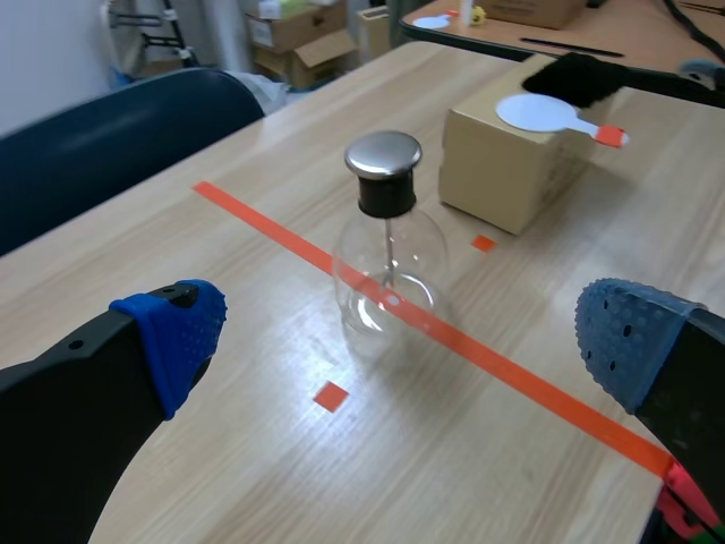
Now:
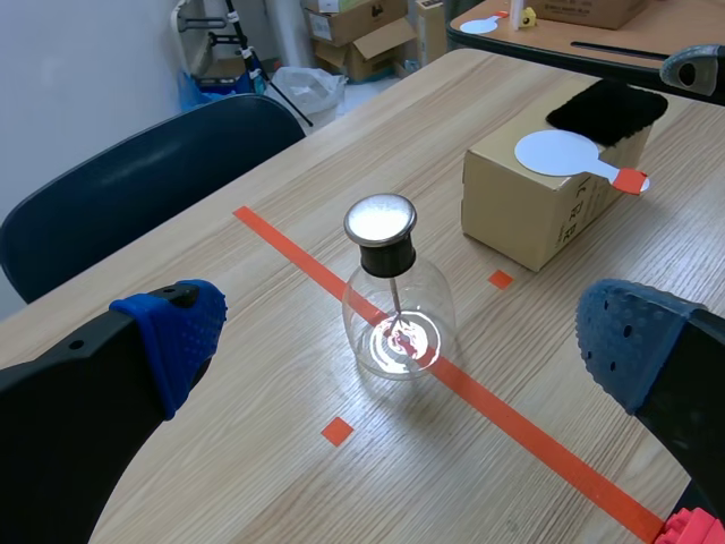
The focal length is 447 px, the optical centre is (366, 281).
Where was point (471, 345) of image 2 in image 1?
[462, 304]
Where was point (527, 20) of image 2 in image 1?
[477, 18]
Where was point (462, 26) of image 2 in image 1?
[415, 22]
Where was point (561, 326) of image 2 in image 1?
[547, 284]
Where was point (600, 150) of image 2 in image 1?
[577, 110]
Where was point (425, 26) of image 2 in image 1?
[367, 36]
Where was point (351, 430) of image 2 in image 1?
[346, 394]
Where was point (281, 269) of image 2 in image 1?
[252, 240]
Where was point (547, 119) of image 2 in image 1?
[522, 85]
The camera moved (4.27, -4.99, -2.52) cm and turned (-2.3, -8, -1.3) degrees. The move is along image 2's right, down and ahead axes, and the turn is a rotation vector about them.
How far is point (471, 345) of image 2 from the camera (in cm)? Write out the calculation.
In image 1: (462, 304)
Lens distortion: small
Corrected for the turn = (462, 304) rotated by (2.3, 8, 1.3) degrees = (529, 290)
Disparity in x = 529 - 471 = 58 px
Pixels from centre = 529 - 366 = 163 px
Depth = (focal length * move right - pixels from centre * move ahead) / disparity = (447 * 4.27 - 163 * (-2.52)) / 58 = (1908.69 - (-410.76)) / 58 = 2319.45 / 58 = 40.0 cm
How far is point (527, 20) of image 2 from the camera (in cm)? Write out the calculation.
In image 1: (477, 18)
Lens distortion: small
Corrected for the turn = (477, 18) rotated by (2.3, 8, 1.3) degrees = (557, -17)
Disparity in y = -17 - 20 = -37 px
Pixels from centre = -17 - 281 = -298 px
Depth = (focal length * move down - pixels from centre * move ahead) / disparity = (447 * (-4.99) - (-298) * (-2.52)) / (-37) = (-2230.53 - 750.96) / (-37) = -2981.49 / (-37) = 80.6 cm
